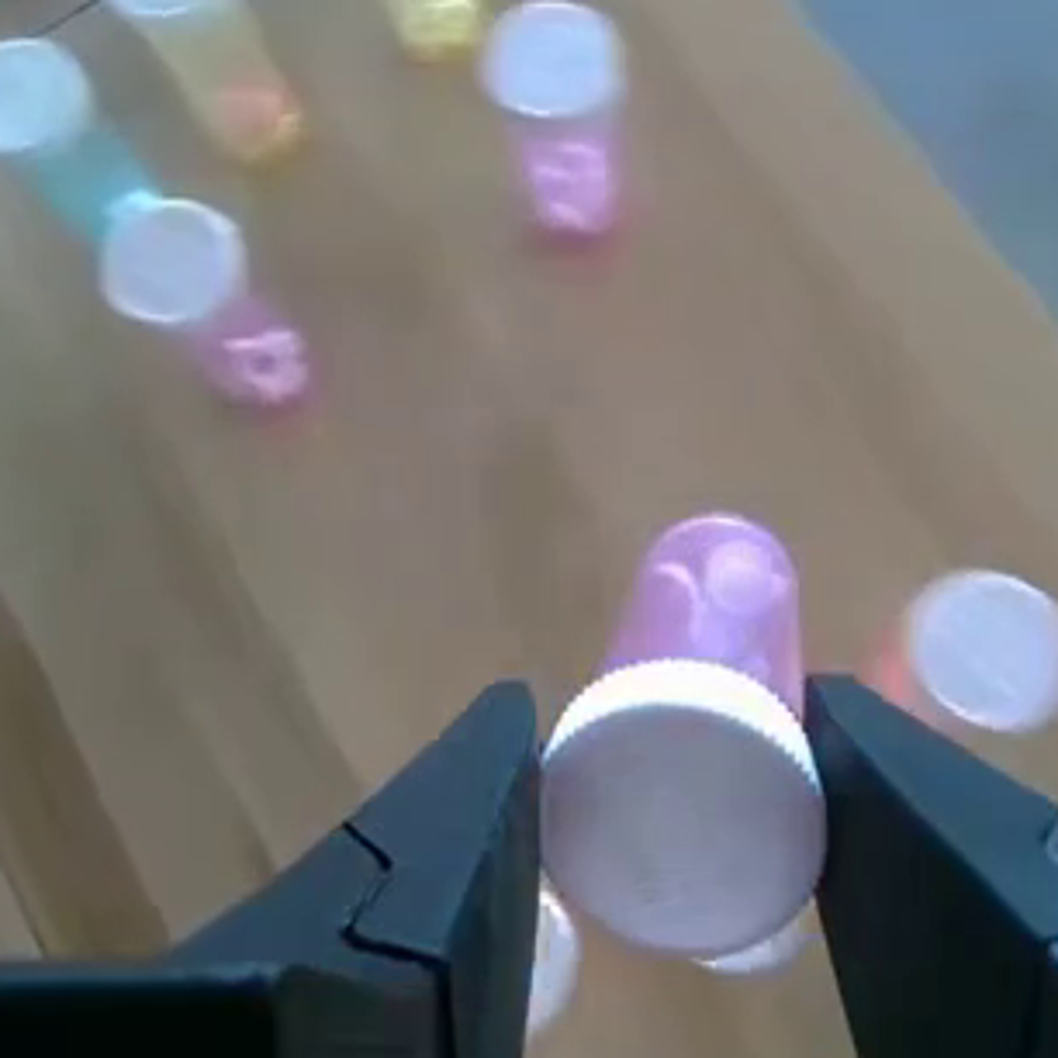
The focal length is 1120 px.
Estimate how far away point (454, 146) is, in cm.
28.6
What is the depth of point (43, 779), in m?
0.407
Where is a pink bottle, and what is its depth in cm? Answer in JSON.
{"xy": [554, 60], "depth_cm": 22.2}
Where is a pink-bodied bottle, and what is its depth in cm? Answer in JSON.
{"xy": [178, 261], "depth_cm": 21.8}
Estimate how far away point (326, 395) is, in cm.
27.4
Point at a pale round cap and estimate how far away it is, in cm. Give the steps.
Position in the image: (682, 810)
Endpoints: (684, 662), (684, 956)
Apparent span = 956 - 662 = 294 px
True span ≈ 2.6 cm
Distance from the camera = focal length * true span / apparent span = 1120 * 2.6 / 294 = 9.9 cm
